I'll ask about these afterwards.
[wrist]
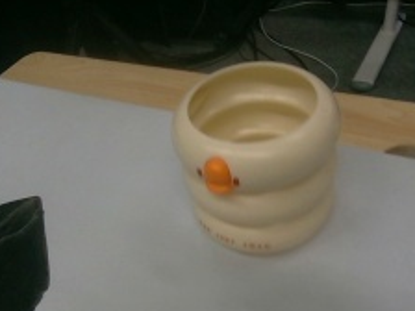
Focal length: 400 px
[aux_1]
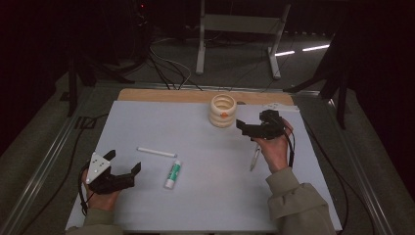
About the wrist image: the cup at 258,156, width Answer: About 91 mm
